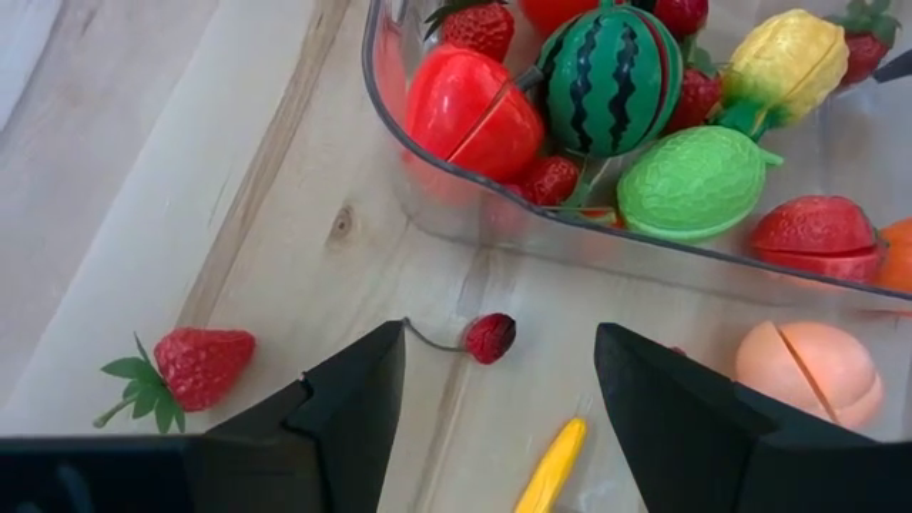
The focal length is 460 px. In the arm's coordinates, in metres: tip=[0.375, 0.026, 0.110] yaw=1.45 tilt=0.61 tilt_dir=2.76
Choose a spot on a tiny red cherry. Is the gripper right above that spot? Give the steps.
Tiny red cherry: pixel (489, 338)
Going straight down, the gripper lands at: (443, 356)
Gap right in the picture ~ 0.016 m
Gap up in the picture ~ 0.007 m
Picture right, in the arm's axes = (cos(yaw), sin(yaw)) = (cos(1.45), sin(1.45)) = (0.121, 0.993)
Picture up, in the arm's axes = (-sin(yaw), cos(yaw)) = (-0.993, 0.121)
Move = gap right * picture right + gap up * picture up = 0.016 * (0.121, 0.993) + 0.007 * (-0.993, 0.121) = (-0.005, 0.017) m
New position = tip + move = (0.375, 0.026) + (-0.005, 0.017) = (0.370, 0.043) m
Distance to move = sqrt((-0.005)**2 + 0.017**2) = 0.018 m
Lined up (within 0.02 m)? 0.018 < 0.02, so yes
